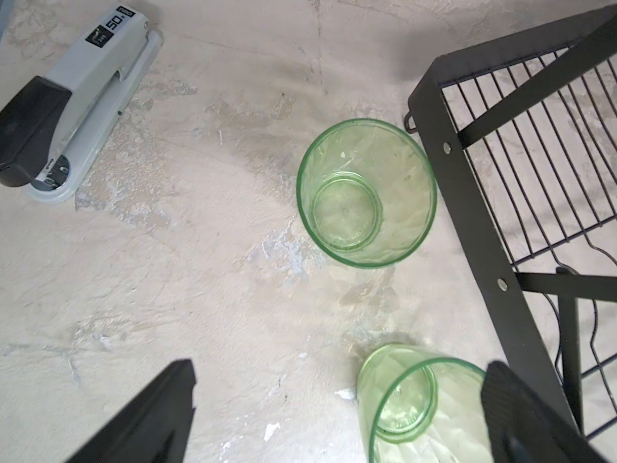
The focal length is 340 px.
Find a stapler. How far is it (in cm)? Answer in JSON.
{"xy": [40, 144], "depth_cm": 21.7}
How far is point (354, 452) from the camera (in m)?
0.249
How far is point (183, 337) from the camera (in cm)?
25.0
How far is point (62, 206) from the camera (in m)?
0.258
